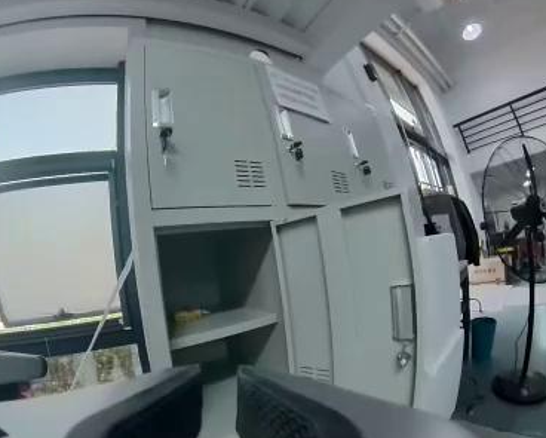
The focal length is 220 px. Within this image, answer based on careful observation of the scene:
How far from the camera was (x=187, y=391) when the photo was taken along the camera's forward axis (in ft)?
0.25

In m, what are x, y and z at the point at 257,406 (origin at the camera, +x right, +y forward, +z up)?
(-0.003, 0.080, -0.084)

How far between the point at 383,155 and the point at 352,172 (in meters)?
0.28

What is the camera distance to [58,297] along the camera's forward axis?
75.1cm

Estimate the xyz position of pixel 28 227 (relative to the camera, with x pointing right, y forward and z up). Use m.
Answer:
(-1.190, 0.712, 0.014)

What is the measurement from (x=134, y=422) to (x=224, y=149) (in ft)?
1.54

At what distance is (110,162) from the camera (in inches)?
36.19

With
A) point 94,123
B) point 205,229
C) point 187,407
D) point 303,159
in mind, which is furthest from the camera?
point 94,123

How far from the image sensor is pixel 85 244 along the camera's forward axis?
2.861ft

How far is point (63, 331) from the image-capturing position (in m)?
0.60

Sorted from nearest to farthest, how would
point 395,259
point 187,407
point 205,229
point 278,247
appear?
point 187,407 < point 395,259 < point 205,229 < point 278,247

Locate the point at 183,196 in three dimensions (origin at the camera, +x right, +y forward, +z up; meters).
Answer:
(-0.158, 0.382, 0.044)

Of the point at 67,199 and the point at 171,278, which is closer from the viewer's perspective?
the point at 171,278

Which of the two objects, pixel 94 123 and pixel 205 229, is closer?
pixel 205 229

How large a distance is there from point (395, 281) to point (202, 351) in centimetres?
68.6

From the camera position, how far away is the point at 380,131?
926 mm

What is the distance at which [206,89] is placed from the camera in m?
0.48

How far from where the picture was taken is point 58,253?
2.581 feet

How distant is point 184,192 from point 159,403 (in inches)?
14.54

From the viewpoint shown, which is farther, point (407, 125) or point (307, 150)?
point (407, 125)

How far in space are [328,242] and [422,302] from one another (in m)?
0.18

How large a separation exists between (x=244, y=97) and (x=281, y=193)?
25.7 cm

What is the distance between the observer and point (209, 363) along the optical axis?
2.293 feet
